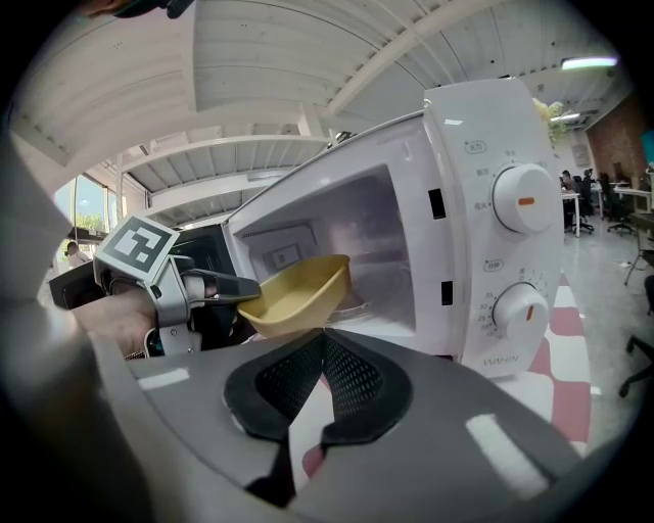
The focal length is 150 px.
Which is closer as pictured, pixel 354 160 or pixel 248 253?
pixel 354 160

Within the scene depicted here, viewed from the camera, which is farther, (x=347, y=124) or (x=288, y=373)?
(x=347, y=124)

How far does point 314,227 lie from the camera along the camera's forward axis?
478 millimetres

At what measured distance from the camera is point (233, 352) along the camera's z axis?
6.3 centimetres

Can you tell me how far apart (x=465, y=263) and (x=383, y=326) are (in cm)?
12.4

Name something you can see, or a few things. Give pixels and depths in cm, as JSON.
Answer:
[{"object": "container", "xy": [299, 292], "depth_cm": 25.4}]

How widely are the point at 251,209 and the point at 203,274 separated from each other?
4.68 inches

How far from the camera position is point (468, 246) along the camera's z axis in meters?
0.08

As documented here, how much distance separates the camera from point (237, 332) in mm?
261

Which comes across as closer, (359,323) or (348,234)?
(359,323)

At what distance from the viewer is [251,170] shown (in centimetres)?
153.5

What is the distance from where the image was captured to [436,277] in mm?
118

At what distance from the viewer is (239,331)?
264 millimetres

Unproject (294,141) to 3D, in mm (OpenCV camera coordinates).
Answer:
(-286, -1077, 1233)

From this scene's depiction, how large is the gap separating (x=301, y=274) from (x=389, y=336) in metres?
0.18

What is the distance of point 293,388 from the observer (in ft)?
0.23

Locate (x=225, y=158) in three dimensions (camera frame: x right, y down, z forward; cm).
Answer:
(-92.0, -90.2, 113.4)

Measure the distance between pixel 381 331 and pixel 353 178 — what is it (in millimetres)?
174
